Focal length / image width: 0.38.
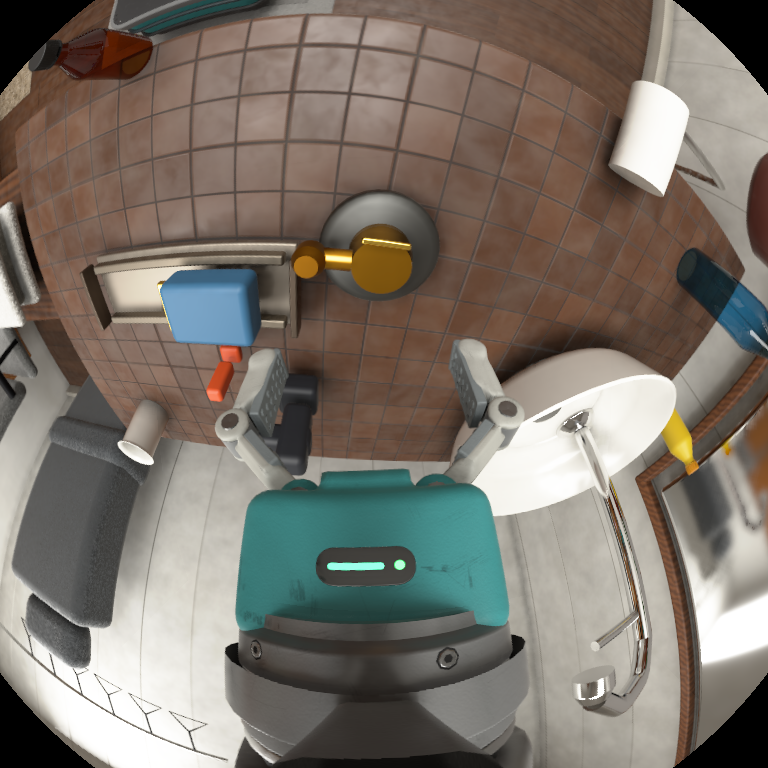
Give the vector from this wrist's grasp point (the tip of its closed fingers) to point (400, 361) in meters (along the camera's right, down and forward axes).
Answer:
(0.029, -0.019, 0.270)

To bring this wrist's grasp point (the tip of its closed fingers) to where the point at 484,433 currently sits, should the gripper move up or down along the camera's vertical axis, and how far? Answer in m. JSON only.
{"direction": "down", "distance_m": 0.027}

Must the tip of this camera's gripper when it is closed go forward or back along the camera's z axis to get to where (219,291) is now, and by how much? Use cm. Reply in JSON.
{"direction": "forward", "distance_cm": 9.1}

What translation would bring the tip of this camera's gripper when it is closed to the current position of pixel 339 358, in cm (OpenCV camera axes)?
(-5.2, -2.2, 26.1)

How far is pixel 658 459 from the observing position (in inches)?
23.72

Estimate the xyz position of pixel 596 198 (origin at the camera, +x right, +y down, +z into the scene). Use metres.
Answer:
(0.238, -0.208, 0.215)

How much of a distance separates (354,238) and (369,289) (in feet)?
0.16

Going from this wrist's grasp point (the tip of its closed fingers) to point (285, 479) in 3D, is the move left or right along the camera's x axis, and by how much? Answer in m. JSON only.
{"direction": "left", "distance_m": 0.022}

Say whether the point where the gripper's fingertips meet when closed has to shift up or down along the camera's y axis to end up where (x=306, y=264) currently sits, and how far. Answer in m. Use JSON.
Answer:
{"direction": "up", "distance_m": 0.083}

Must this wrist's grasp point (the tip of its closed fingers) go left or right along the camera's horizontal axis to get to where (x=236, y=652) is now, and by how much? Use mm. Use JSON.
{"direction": "left", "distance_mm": 30}

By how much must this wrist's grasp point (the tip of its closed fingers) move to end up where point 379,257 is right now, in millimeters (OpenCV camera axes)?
(3, -93, 106)

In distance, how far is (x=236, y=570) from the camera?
107.3cm

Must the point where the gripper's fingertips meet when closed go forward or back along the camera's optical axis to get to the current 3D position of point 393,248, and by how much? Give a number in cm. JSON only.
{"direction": "forward", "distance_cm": 10.0}

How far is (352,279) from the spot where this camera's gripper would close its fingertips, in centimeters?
18.4

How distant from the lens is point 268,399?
0.10 meters

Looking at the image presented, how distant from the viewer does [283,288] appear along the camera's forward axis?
0.28m

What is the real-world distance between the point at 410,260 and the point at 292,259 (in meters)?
0.10

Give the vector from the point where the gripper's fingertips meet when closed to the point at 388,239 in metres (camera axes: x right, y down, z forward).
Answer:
(0.011, -0.105, 0.095)

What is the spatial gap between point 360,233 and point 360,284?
0.154ft

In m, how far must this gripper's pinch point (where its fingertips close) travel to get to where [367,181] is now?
0.20
